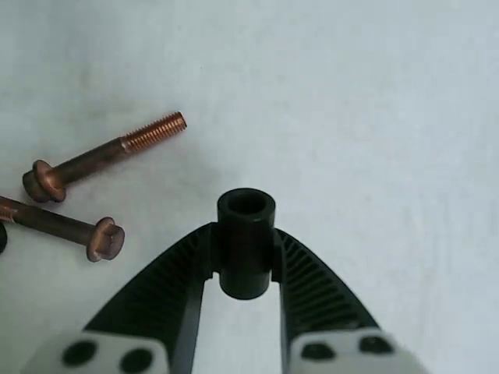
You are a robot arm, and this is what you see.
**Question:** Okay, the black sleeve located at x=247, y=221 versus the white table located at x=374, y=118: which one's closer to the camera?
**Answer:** The black sleeve, I think.

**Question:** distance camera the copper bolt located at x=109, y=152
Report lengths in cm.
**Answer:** About 16 cm.

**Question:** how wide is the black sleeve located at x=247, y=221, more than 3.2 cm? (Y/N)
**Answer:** N

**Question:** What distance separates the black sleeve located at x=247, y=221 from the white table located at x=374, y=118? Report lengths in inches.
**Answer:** Close to 4 in.

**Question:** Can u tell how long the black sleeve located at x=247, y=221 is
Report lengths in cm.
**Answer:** Best guess, 4 cm.

